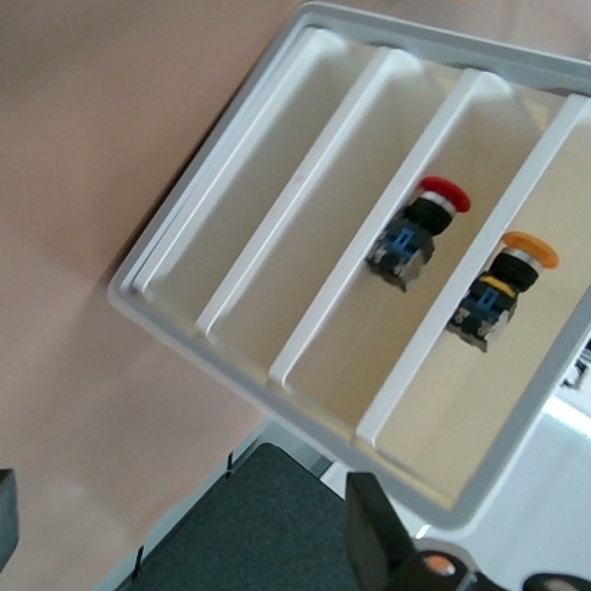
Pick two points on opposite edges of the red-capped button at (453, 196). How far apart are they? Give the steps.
Actual size ~ 3.5 cm
Endpoints: (426, 178), (469, 206)
Size in the image = sqrt((469 - 426)**2 + (206 - 178)**2) = 51 px
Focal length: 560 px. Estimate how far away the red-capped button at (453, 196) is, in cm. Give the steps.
Distance from the camera = focal length * actual size / size in the image = 560 * 3.5 / 51 = 38.4 cm
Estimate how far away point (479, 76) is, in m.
0.369
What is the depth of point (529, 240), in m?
0.350
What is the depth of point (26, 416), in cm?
45.3
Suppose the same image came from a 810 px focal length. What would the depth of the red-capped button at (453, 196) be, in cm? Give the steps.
Distance from the camera = focal length * actual size / size in the image = 810 * 3.5 / 51 = 55.6 cm
